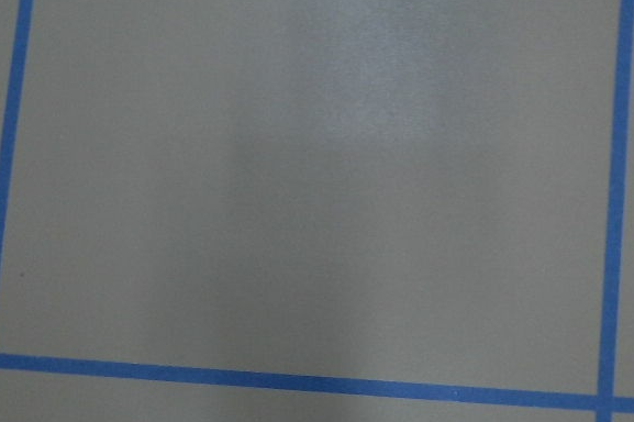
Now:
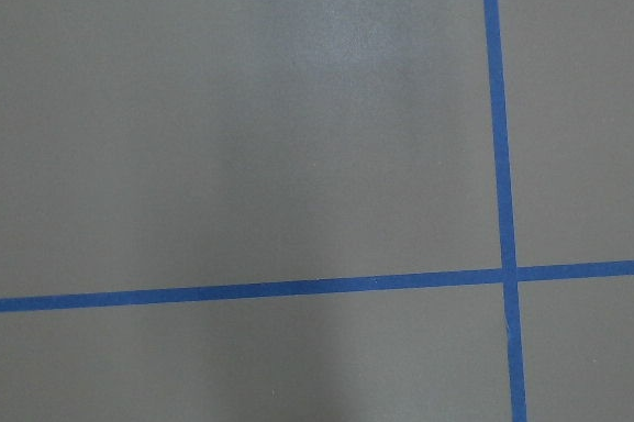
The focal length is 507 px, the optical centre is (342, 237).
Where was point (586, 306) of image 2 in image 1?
out of view
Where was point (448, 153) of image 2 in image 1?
[552, 259]
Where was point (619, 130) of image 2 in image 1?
out of view
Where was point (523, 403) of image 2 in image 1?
out of view
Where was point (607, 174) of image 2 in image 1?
out of view
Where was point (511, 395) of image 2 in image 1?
out of view
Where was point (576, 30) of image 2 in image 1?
out of view
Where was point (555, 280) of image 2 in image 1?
out of view
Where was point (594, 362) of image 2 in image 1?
out of view
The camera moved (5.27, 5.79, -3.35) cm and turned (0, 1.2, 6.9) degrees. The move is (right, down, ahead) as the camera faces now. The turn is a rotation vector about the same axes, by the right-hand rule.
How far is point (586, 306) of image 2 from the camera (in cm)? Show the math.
Match in image 1: out of view, so can't triangulate
Depth by eye ≈ 35.2 cm
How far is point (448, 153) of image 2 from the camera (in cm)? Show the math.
Match in image 1: (552, 259)
Lens distortion: small
With the camera's turn undone = (552, 259) rotated by (0, -1.2, -6.9) degrees = (541, 234)
Parallax in x = 541 − 448 = 93 px
Pixels from centre = 541 − 342 = 199 px
Depth = (focal length × move right − pixels from centre × move ahead) / parallax = (507 × 5.27 − 199 × (-3.35)) / 93 = (2671.89 − (-666.65)) / 93 = 3338.54 / 93 = 35.9 cm
